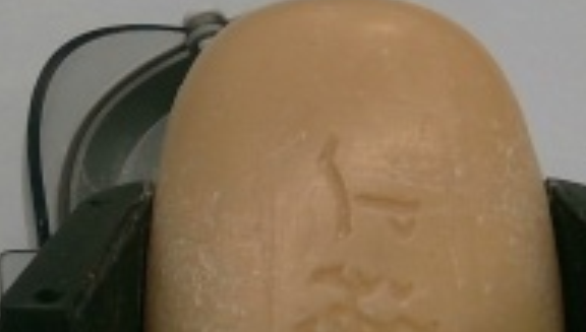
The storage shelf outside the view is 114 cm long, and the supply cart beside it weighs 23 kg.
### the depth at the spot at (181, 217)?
Around 83 mm

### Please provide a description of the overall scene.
A large tan item resembling a bar of soap, with marks impressed in its surface, is positioned between two dark gripper jaws. A curved grey object and a thin dark cable are visible behind it on the left. The background is a plain, pale grey surface.

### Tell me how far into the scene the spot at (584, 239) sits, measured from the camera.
Around 84 mm

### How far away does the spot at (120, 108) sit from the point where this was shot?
Around 143 mm

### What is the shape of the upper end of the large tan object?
The upper end of the object is smoothly rounded.

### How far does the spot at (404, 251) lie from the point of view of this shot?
Around 77 mm

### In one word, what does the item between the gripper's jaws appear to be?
Soap

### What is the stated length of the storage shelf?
The storage shelf is stated to be 114 cm long.

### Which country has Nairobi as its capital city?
Kenya

